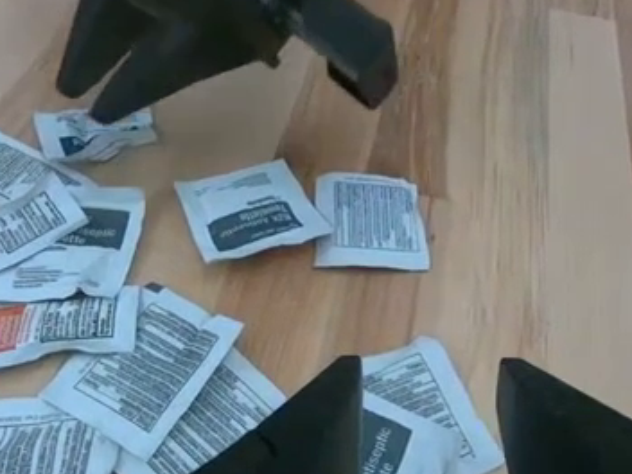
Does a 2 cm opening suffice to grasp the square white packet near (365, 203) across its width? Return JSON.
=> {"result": false}
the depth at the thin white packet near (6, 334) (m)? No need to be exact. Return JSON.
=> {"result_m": 0.20}
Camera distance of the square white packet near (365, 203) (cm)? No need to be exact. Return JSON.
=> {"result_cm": 26}
